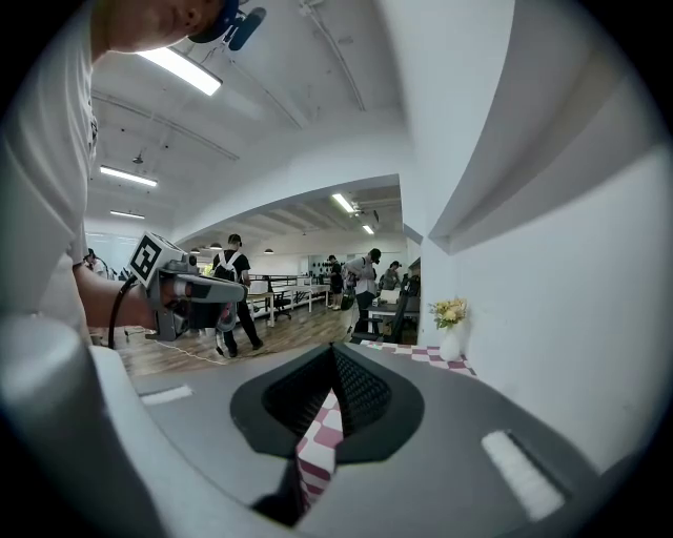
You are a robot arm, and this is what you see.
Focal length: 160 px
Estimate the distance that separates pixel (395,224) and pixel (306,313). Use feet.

about 13.3 ft

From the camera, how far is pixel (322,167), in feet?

about 5.5 ft

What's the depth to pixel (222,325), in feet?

about 0.8 ft

